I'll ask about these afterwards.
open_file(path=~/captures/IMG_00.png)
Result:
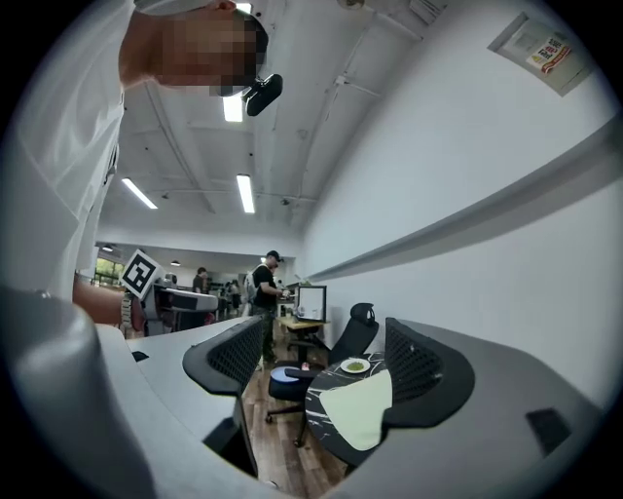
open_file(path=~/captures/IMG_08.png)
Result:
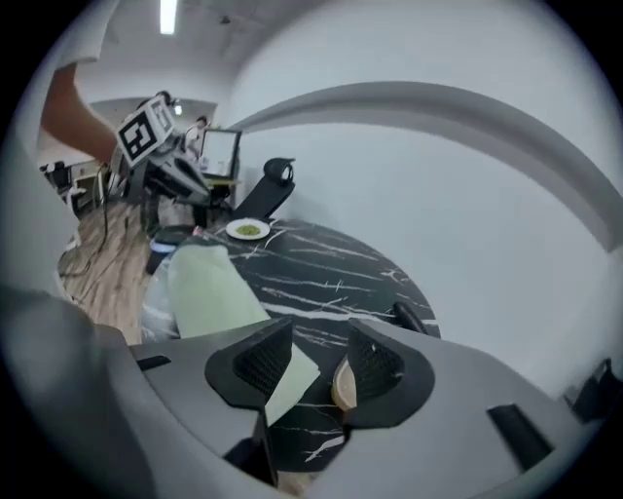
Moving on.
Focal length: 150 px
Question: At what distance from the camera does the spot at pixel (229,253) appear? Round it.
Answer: In camera coordinates, the spot at pixel (229,253) has a depth of 0.4 metres.

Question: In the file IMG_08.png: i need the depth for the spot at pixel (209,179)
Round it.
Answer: Seen from the camera, the spot at pixel (209,179) lies at a depth of 1.2 metres.

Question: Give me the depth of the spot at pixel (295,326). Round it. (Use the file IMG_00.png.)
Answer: The range from the camera to the spot at pixel (295,326) is 1.6 metres.

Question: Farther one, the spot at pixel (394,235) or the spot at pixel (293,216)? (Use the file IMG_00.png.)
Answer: Measured from the camera, the farther of the spot at pixel (394,235) and the spot at pixel (293,216) is the spot at pixel (293,216).

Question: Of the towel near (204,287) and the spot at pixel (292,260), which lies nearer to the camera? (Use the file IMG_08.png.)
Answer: Between the towel near (204,287) and the spot at pixel (292,260), the one closer to the camera is the towel near (204,287).

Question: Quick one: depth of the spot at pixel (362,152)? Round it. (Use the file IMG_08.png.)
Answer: The camera sees the spot at pixel (362,152) at a depth of 0.7 metres.

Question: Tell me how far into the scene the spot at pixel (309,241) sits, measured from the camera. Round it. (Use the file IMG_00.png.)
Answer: From the lens, the spot at pixel (309,241) is about 3.6 metres away.

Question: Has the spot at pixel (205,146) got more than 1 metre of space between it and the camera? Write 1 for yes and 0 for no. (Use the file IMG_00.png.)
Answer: 1

